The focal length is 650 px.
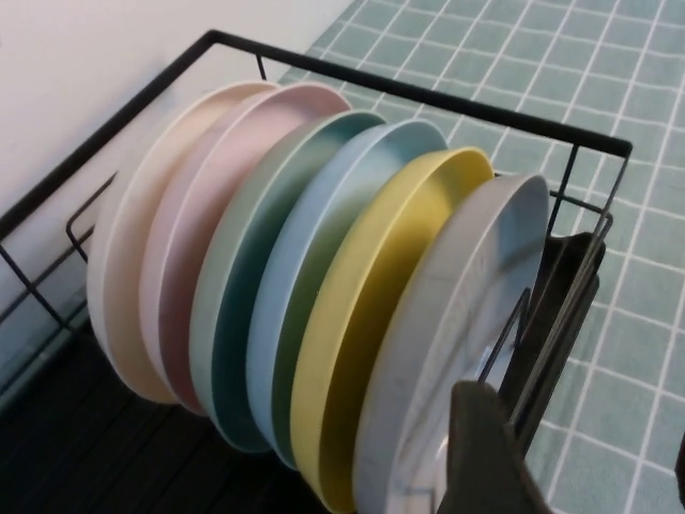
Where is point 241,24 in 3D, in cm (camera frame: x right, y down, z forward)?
(-8.2, -19.1, 52.1)

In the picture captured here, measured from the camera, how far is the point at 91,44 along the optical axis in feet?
1.331

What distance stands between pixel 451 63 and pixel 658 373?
0.342m

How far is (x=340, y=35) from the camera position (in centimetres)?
65.6

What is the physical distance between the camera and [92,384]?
42.5 cm

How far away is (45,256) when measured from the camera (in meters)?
0.426

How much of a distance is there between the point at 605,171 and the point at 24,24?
15.67 inches

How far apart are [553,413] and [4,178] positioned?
1.139 ft

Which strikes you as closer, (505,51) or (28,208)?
(28,208)

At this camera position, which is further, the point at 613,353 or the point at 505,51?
the point at 505,51

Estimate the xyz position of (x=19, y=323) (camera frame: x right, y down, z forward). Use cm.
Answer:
(-21.1, 3.9, 42.7)

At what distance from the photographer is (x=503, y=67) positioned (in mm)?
591

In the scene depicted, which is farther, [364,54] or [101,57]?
[364,54]

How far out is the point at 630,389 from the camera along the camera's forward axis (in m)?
0.385

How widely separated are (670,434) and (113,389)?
13.17 inches

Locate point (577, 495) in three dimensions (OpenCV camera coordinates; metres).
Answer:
(0.125, 0.124, 0.352)

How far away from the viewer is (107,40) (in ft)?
1.364

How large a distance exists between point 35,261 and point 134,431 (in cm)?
12.6

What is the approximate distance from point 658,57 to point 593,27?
72 millimetres

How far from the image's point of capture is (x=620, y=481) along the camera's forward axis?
0.354 m

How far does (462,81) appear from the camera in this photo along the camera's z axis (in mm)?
584
